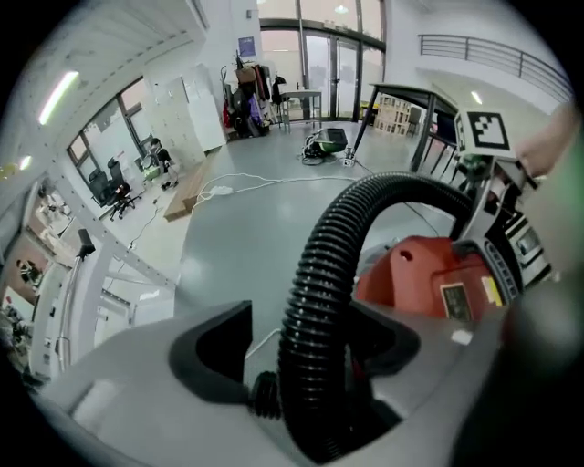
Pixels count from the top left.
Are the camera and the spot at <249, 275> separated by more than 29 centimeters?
yes
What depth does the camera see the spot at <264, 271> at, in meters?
0.565 meters or so.
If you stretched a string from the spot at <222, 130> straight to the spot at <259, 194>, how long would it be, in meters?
The distance is about 2.356 meters.
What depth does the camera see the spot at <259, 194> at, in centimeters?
92.8 centimeters or so.
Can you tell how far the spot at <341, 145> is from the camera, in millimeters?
Around 1146 millimeters.
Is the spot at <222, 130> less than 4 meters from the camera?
yes
